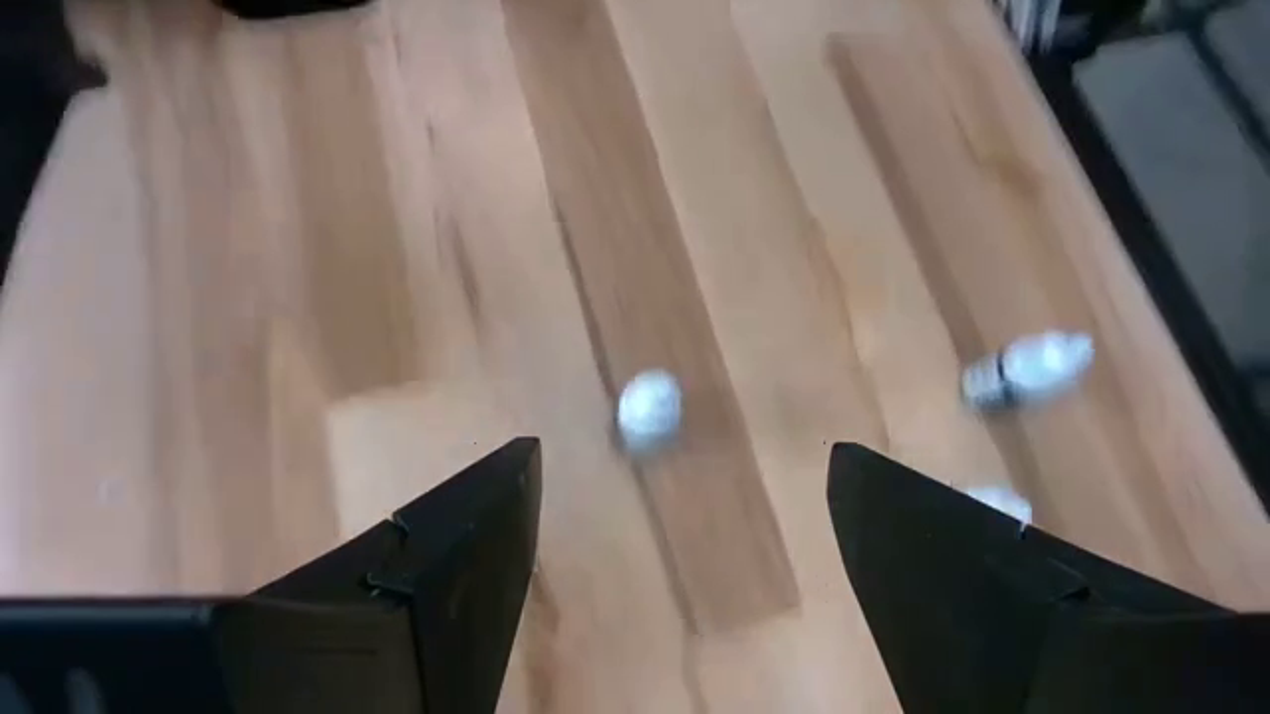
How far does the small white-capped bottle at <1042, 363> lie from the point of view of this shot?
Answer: 0.20 meters.
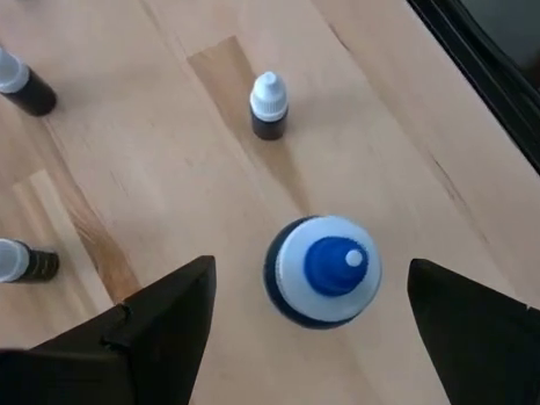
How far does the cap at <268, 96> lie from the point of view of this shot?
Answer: 0.16 meters.
